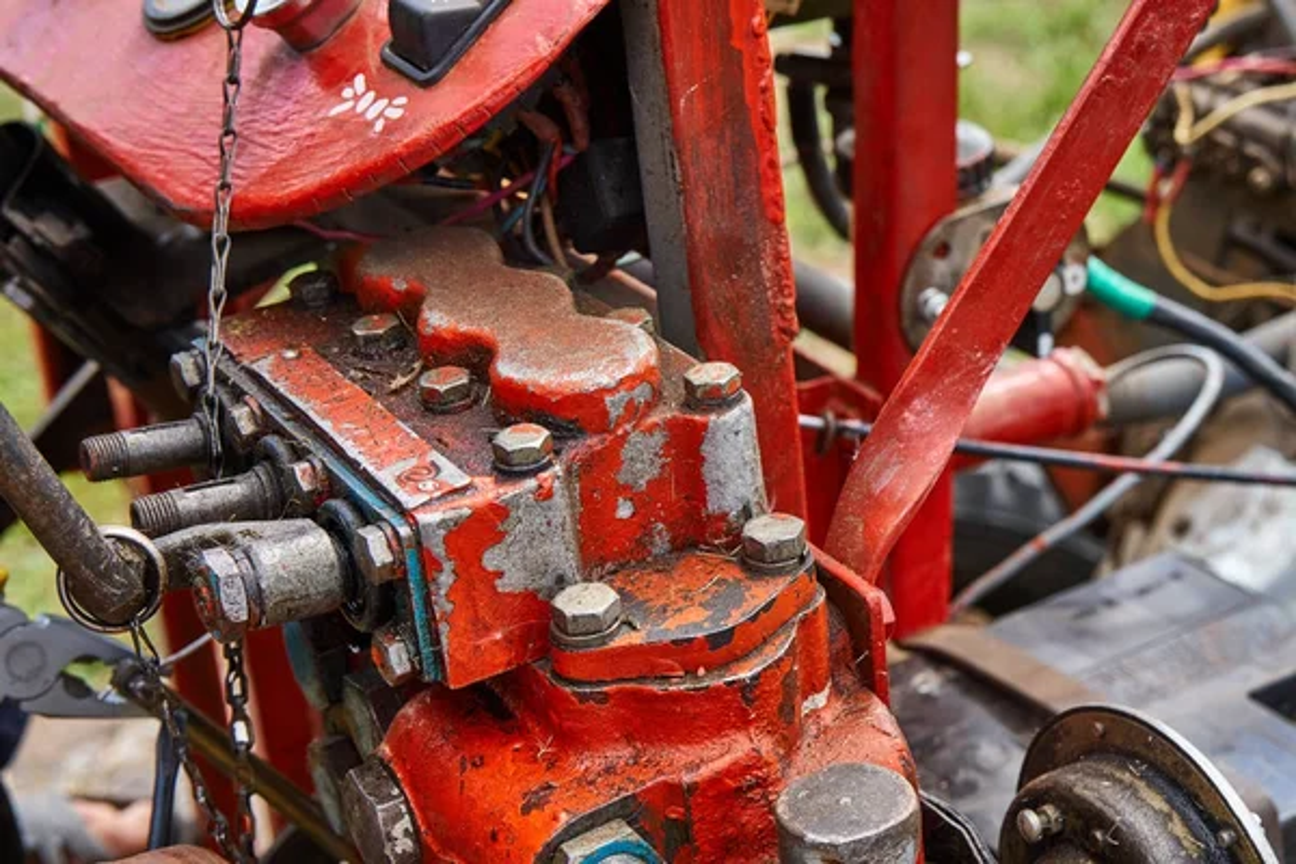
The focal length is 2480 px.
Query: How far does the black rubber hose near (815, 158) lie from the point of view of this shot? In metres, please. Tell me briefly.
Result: 1.79 m, roughly.
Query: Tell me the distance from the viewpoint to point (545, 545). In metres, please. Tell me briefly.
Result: That's 1.11 m.
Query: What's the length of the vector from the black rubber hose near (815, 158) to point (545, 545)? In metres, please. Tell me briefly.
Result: Straight line: 0.74 m.
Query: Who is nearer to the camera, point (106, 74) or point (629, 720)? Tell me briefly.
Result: Going with point (629, 720).
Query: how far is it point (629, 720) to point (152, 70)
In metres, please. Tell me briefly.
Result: Best guess: 0.48 m.
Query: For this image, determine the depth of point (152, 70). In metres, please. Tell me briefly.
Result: Around 1.35 m.
